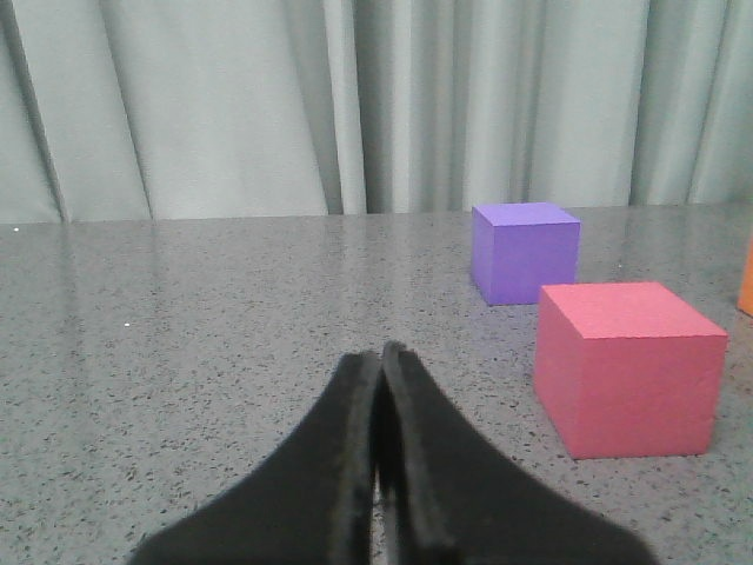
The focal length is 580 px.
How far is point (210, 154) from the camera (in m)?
0.641
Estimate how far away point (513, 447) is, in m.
0.261
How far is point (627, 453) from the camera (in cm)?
25.3
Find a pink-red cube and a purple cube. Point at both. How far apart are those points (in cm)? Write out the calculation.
Pink-red cube: pixel (628, 370), depth ≈ 24.0 cm
Purple cube: pixel (524, 241), depth ≈ 39.6 cm
Difference in the image plane ≈ 5.7 cm
Depth difference = 39.6 - 24.0 = 15.6 cm
Straight-line distance = √(difference in the image plane² + depth difference²) = √(5.7² + 15.6²) = 16.6 cm
